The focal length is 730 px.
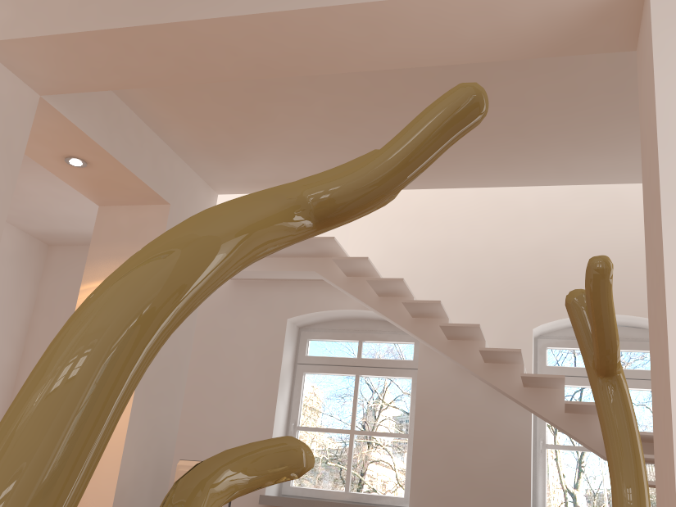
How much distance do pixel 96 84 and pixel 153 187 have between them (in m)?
1.40

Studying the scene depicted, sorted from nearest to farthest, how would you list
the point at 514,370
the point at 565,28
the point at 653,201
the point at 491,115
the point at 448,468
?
the point at 653,201 → the point at 565,28 → the point at 491,115 → the point at 514,370 → the point at 448,468

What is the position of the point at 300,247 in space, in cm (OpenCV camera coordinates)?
(-32, -5, 620)

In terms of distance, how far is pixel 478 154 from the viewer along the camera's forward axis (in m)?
5.10

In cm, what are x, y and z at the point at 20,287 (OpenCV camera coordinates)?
(-336, 36, 771)

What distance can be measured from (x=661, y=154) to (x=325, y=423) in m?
6.78

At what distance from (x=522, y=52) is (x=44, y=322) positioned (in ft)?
20.4

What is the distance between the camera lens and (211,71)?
3.71 metres

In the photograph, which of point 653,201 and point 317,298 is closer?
point 653,201

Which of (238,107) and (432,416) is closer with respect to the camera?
(238,107)

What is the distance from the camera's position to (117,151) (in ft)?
15.9

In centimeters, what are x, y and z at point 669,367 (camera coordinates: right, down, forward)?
(103, 36, 226)

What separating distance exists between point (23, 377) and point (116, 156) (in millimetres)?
3854

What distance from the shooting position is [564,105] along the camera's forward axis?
4398 millimetres

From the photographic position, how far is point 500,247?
6.67 metres

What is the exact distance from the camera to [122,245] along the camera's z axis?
5.49m

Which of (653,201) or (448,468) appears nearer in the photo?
(653,201)

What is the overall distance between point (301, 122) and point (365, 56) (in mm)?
1523

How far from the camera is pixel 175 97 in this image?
4.78 m

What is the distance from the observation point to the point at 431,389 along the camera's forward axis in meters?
6.40

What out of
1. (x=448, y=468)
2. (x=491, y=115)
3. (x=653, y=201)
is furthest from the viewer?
(x=448, y=468)

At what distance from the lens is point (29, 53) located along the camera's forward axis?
12.2 ft

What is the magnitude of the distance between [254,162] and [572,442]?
4793 millimetres
